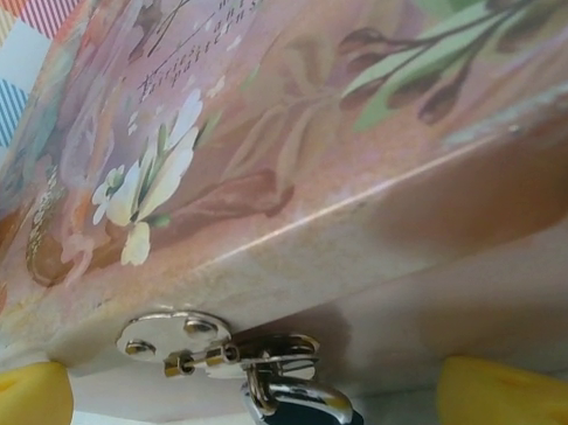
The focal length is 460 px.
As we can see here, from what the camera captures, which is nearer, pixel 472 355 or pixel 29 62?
pixel 472 355

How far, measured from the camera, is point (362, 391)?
121mm

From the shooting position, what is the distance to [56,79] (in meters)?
0.17

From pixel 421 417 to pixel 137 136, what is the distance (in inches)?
3.76

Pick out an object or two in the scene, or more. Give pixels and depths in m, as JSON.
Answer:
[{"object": "pink illustrated tin", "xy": [344, 103], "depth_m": 0.051}, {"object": "metal hasp", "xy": [175, 339], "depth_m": 0.069}, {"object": "padlock", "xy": [306, 424], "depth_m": 0.094}]

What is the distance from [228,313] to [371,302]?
2.2cm

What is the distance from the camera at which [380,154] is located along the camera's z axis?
1.74 inches

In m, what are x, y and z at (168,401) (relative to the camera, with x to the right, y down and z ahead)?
(-0.034, 0.056, 0.133)

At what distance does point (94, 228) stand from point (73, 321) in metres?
0.02

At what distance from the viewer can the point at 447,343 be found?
0.09m

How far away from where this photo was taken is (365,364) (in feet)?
0.32

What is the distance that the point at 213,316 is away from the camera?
0.209 feet

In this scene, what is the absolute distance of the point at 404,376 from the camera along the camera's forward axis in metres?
0.11

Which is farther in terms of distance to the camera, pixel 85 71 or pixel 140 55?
pixel 85 71

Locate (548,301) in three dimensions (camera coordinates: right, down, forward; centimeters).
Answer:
(3.7, 1.3, 6.8)

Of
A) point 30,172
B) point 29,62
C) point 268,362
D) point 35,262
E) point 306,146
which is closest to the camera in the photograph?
point 306,146

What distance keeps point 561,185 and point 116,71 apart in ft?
0.36

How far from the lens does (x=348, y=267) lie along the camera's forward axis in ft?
0.17
